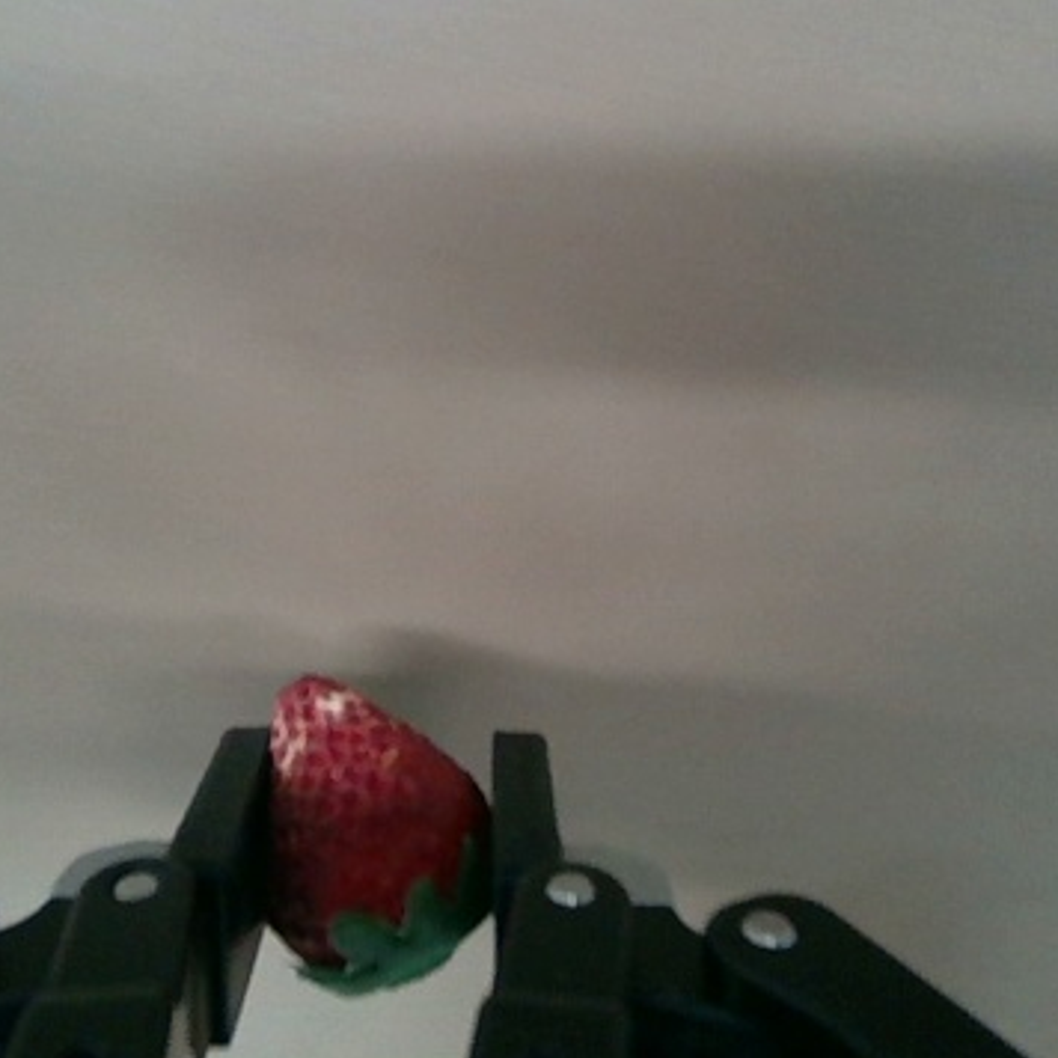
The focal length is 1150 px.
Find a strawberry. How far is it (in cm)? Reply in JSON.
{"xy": [367, 827], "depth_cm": 13.5}
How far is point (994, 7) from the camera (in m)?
0.138
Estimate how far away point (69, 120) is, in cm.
15.3
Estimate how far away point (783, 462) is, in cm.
15.8
